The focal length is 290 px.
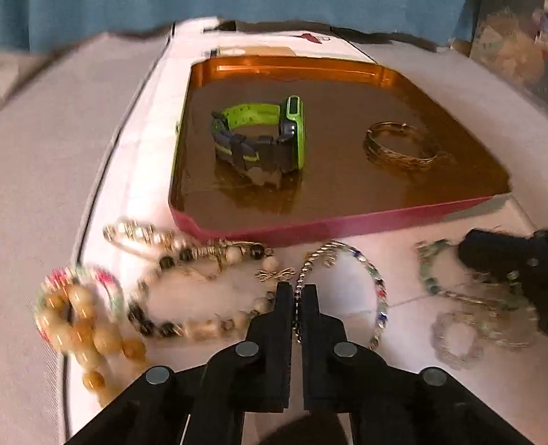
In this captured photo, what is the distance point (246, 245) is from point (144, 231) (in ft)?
0.201

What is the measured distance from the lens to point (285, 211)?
16.8 cm

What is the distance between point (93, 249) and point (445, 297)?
19.9cm

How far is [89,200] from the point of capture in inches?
6.61

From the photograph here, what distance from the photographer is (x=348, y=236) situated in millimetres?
156

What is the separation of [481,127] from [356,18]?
0.302 m

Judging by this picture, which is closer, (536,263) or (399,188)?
(536,263)

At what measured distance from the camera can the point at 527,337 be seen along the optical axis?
0.364 ft

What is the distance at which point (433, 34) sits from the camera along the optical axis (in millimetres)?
460

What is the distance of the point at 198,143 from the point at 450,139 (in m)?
0.227

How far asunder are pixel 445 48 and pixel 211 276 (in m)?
0.767

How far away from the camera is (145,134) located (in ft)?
0.715

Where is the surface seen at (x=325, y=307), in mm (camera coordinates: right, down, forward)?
(24, 40, 130)

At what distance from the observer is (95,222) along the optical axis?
0.157 m

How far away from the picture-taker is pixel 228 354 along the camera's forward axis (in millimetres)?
76

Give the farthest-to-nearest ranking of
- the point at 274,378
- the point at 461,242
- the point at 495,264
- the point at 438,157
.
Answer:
the point at 438,157 > the point at 461,242 > the point at 495,264 > the point at 274,378

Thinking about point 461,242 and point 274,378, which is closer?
point 274,378

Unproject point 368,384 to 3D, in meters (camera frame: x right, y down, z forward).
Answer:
(0.023, 0.041, 0.062)

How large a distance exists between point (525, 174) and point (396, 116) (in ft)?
0.514

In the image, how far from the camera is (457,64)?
1.489 feet

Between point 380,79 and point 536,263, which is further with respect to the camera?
point 380,79

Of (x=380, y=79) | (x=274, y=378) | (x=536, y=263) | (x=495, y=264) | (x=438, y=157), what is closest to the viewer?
(x=274, y=378)

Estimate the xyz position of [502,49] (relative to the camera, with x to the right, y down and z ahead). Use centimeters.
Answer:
(50.0, -39.0, 40.2)
